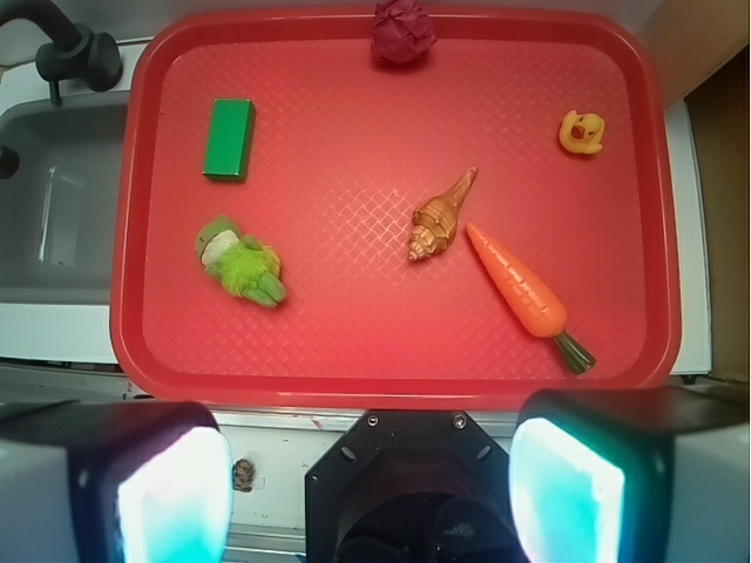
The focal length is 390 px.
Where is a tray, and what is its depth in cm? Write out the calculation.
Pixel: (387, 364)
Opposite edges: (121, 203), (673, 211)
Size in the image = sqrt((673 - 121)**2 + (211 - 203)**2) = 552 px
Actual size ~ 40.3 cm
Depth = focal length * actual size / size in the image = 390 * 40.3 / 552 = 28.5 cm
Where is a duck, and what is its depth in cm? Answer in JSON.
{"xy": [580, 133], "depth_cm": 27.5}
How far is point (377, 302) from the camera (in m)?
0.276
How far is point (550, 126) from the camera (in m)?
0.285
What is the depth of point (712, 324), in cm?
26.6
